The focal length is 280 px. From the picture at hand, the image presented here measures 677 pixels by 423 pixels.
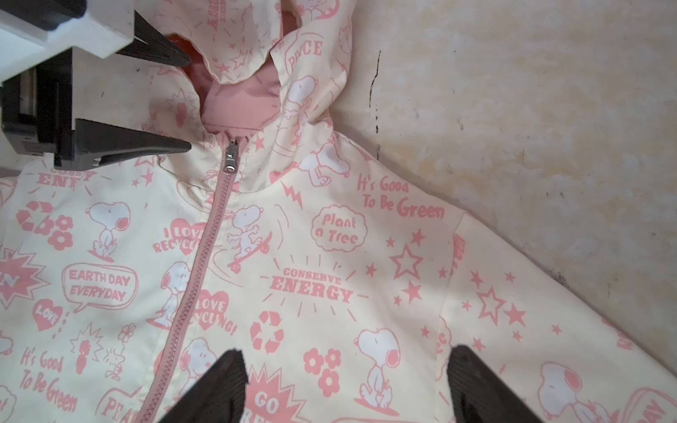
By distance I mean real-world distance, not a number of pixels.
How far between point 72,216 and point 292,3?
0.958 feet

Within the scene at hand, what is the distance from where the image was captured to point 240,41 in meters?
0.276

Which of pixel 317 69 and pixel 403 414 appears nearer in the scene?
pixel 403 414

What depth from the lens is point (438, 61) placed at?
0.299 meters

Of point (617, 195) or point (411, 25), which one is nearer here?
point (617, 195)

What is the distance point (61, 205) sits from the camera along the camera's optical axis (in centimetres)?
28.3

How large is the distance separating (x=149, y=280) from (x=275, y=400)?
5.91 inches

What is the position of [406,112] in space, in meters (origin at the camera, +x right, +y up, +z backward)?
(0.069, 0.094, -0.283)

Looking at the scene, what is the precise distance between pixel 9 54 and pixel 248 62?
16.1 cm

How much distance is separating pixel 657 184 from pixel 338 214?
273 mm

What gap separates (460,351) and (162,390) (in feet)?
0.784

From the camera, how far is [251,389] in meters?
0.217

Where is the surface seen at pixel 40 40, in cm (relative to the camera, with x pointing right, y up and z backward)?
(-14.6, 7.8, -13.9)

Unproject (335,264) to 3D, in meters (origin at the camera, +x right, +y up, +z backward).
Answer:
(-0.002, -0.042, -0.236)

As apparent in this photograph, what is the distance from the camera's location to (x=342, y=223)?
24.8 cm

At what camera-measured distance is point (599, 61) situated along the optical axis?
27.9 cm

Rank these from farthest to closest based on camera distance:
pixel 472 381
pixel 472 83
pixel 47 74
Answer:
pixel 472 83 → pixel 47 74 → pixel 472 381

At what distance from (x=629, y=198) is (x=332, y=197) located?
253mm

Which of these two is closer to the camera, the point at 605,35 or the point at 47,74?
the point at 47,74

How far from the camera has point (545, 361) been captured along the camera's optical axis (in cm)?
20.1

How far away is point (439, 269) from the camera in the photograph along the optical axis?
0.228 meters

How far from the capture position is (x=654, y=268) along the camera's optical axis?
21.5 centimetres

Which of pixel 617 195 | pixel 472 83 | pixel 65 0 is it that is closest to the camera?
pixel 65 0
